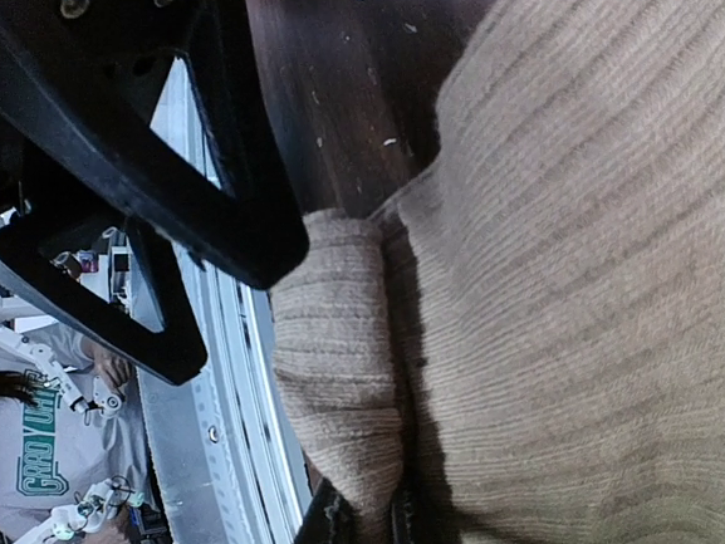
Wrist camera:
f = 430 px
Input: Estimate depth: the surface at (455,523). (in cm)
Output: It's roughly 7.7 centimetres from the lens.
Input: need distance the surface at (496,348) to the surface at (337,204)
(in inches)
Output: Close to 2.4 inches.
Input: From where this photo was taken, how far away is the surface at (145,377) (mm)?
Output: About 493 millimetres from the camera.
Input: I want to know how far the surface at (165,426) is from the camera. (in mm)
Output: It's 390 millimetres away.
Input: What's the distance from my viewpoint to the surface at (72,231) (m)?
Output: Approximately 0.111 metres.
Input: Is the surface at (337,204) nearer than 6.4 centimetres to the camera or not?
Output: no
